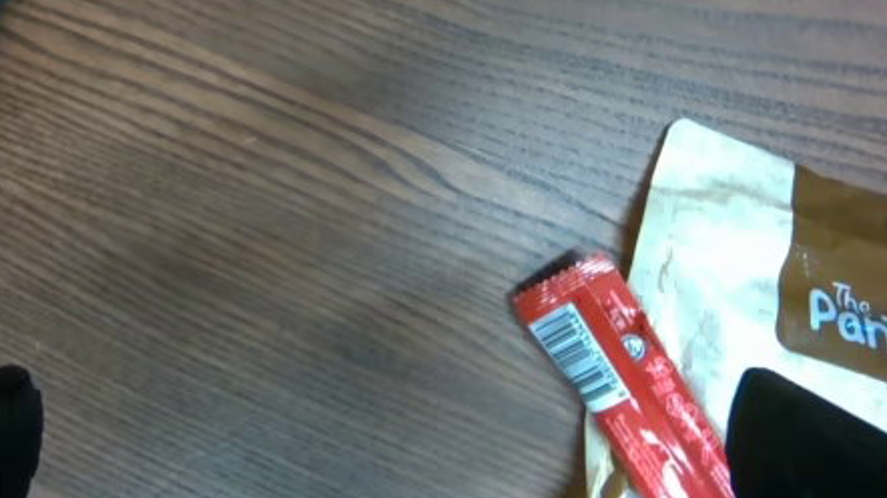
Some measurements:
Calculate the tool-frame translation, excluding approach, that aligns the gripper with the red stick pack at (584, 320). Right by 6.7 centimeters, down by 5.9 centimeters
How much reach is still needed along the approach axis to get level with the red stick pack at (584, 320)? 9.4 centimeters
